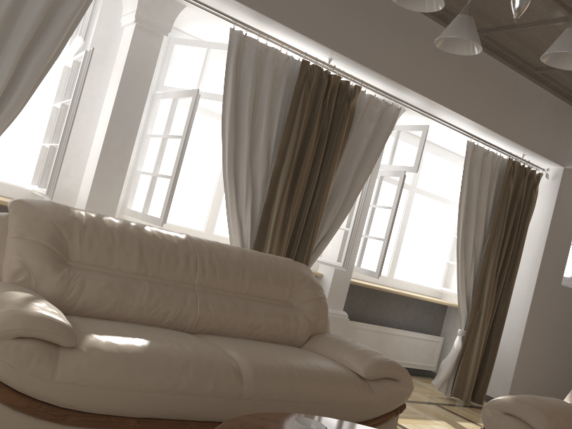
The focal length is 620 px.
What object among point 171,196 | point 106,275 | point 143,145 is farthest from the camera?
point 143,145

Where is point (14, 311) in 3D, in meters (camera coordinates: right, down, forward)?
(-0.92, 0.33, 2.09)

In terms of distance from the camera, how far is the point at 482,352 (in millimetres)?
5698

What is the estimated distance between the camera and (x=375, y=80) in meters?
4.60

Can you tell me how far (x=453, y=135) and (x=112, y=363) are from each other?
4259 mm

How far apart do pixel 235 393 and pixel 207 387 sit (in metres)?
0.14

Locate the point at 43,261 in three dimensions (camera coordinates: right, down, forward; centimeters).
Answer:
(-101, 20, 259)

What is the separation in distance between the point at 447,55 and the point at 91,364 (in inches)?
144

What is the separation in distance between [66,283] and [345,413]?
4.58 ft

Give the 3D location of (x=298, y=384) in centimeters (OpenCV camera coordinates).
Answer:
(6, 75, 276)

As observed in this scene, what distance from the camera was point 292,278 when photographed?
3.50m

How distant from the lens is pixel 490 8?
4320 mm

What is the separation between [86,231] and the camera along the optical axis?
281cm

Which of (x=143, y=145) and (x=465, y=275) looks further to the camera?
(x=465, y=275)

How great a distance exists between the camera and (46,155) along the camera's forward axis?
3.82 m

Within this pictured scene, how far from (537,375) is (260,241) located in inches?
136

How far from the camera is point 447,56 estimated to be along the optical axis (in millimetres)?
4788

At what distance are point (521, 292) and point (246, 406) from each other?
13.4 ft

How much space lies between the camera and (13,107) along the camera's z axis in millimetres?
3224

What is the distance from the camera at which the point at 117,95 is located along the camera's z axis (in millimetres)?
3895

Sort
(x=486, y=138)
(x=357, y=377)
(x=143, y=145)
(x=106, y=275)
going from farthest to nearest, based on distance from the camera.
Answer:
1. (x=486, y=138)
2. (x=143, y=145)
3. (x=357, y=377)
4. (x=106, y=275)

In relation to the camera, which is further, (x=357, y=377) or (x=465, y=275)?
(x=465, y=275)
